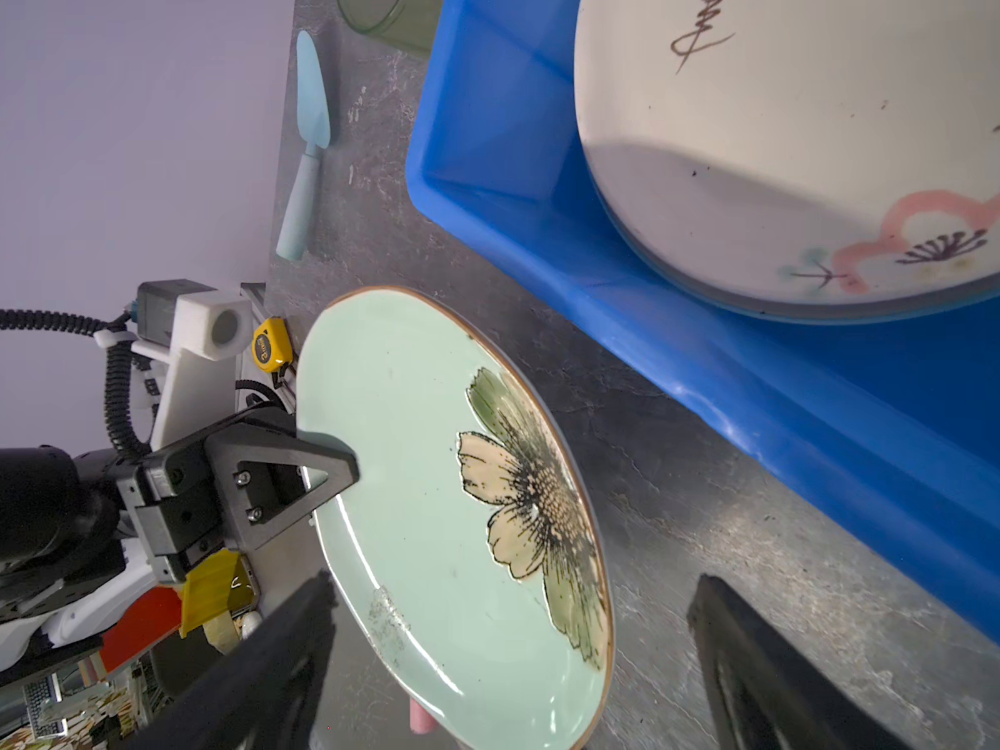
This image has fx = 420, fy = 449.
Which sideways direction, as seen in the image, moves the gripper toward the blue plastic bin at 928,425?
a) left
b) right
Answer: b
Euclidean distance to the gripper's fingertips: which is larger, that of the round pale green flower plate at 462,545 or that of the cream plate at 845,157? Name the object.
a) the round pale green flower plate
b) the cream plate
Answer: b
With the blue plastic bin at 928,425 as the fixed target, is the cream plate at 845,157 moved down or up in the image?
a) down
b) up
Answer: a
